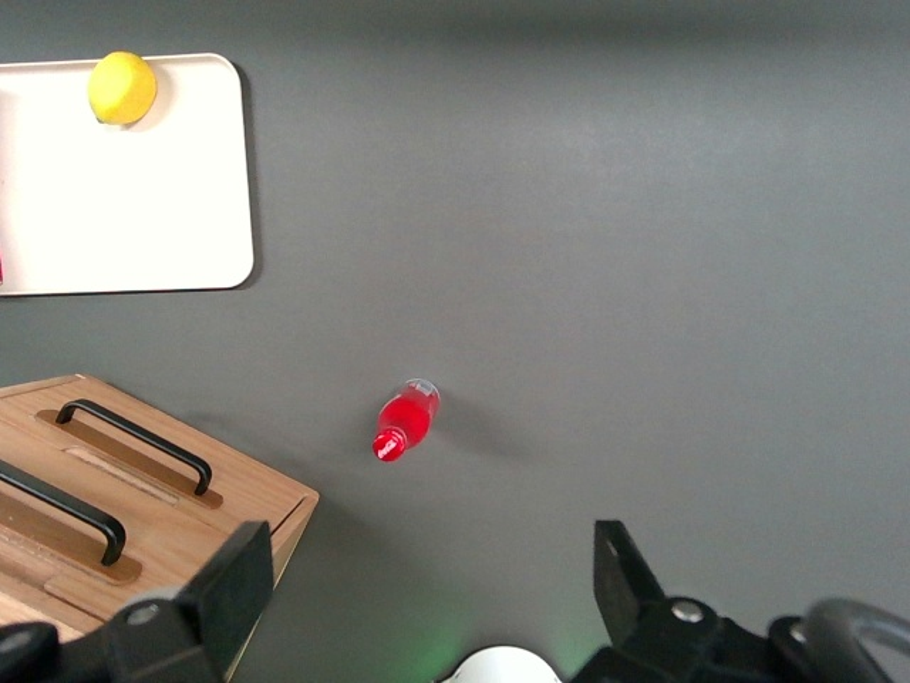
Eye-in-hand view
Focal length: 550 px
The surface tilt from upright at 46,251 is 89 deg.
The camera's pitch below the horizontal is 83 deg.
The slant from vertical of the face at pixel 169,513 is 3 deg.
